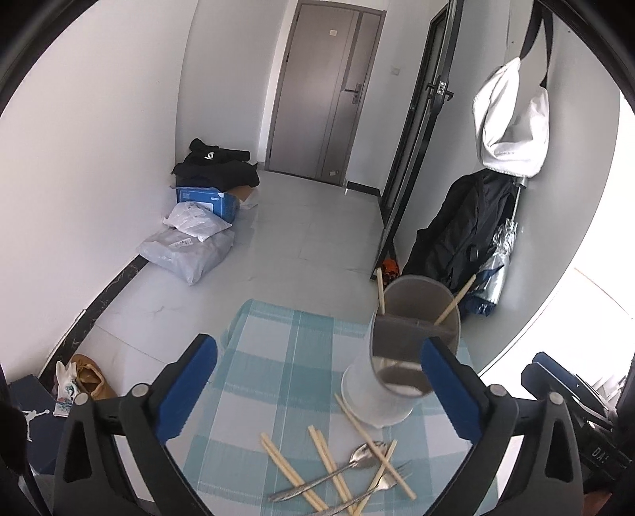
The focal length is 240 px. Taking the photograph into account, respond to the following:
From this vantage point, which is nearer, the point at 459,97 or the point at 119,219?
the point at 459,97

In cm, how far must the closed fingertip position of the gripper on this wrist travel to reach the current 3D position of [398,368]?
15.7

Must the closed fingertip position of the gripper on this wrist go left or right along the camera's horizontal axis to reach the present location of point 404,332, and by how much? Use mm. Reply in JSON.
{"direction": "right", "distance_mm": 98}

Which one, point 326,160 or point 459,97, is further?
point 326,160

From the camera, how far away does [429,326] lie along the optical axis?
0.252 meters

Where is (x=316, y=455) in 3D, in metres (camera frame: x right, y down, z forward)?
(-0.001, 0.225, 0.238)

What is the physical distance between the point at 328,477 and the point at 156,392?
262 mm

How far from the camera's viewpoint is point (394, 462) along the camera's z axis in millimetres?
238

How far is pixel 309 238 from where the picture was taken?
1.465 meters

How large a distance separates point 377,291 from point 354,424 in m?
0.952

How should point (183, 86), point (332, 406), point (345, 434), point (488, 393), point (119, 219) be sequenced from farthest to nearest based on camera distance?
point (183, 86) → point (119, 219) → point (332, 406) → point (345, 434) → point (488, 393)

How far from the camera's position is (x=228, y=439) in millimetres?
229

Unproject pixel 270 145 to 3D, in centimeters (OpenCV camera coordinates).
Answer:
(-47.3, -128.6, 225.0)

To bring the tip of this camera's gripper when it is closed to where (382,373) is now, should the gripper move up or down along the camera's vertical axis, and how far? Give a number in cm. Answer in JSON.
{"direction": "down", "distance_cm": 7.2}

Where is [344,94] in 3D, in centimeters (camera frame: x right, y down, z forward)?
(25.8, -165.5, 184.6)

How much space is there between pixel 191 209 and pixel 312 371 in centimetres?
107.0

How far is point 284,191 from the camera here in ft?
6.556

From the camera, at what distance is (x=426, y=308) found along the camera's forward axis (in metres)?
0.275

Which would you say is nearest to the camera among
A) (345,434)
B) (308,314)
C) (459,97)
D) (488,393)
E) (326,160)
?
(488,393)

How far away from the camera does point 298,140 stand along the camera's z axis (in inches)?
86.32

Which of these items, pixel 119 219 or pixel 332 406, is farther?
pixel 119 219

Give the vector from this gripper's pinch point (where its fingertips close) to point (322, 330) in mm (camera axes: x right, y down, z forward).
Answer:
(9, 65, 276)

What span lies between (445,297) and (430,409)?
192 millimetres

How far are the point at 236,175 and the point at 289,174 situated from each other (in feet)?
4.459

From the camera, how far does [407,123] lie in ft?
5.740

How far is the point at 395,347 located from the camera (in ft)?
0.887

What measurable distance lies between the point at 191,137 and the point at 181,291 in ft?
2.849
